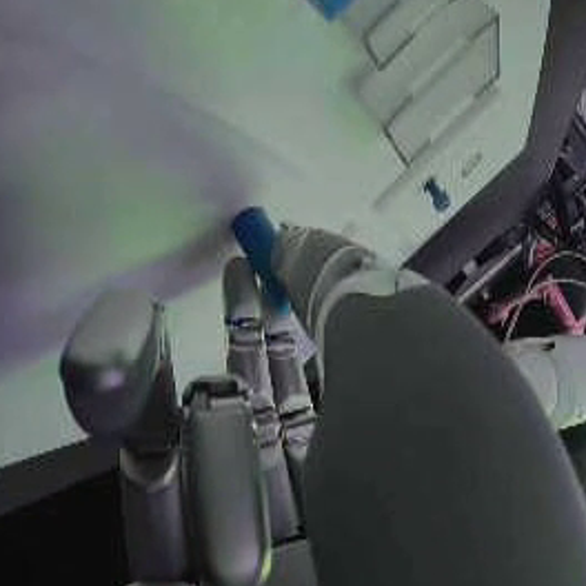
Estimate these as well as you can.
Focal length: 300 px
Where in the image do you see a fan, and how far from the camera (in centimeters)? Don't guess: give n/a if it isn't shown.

n/a

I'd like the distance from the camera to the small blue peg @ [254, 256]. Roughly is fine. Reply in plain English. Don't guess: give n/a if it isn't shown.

The photo places the small blue peg @ [254, 256] at a depth of 13 cm.

